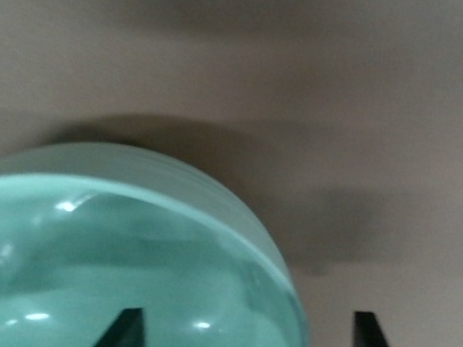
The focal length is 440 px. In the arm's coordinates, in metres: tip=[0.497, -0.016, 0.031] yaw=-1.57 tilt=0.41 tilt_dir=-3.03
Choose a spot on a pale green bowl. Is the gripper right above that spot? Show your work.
Pale green bowl: pixel (64, 236)
Where the gripper would land: (252, 320)
Offset right in the image ~ -0.070 m
Offset up in the image ~ 0.028 m
Image right, in the arm's axes = (cos(yaw), sin(yaw)) = (cos(-1.57), sin(-1.57)) = (0.001, -1.000)
Image up, in the arm's axes = (-sin(yaw), cos(yaw)) = (1.000, 0.001)
Move = offset right * image right + offset up * image up = -0.070 * (0.001, -1.000) + 0.028 * (1.000, 0.001) = (0.028, 0.070) m
Target = tip + move = (0.497, -0.016) + (0.028, 0.070) = (0.525, 0.054) m
Length of the move = sqrt(0.028**2 + 0.070**2) = 0.075 m
Lined up (within 0.02 m)? 0.075 >= 0.02, so no
